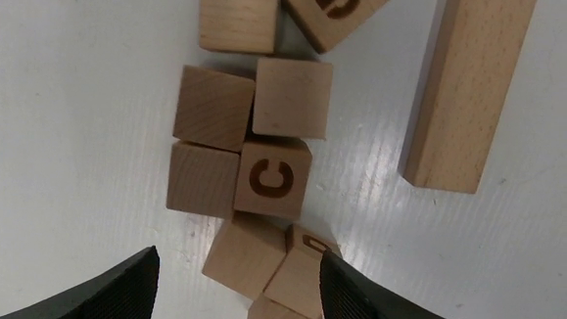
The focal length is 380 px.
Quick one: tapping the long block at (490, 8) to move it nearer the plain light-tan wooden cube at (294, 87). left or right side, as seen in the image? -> right
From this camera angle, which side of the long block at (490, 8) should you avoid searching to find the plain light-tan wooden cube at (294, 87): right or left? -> right
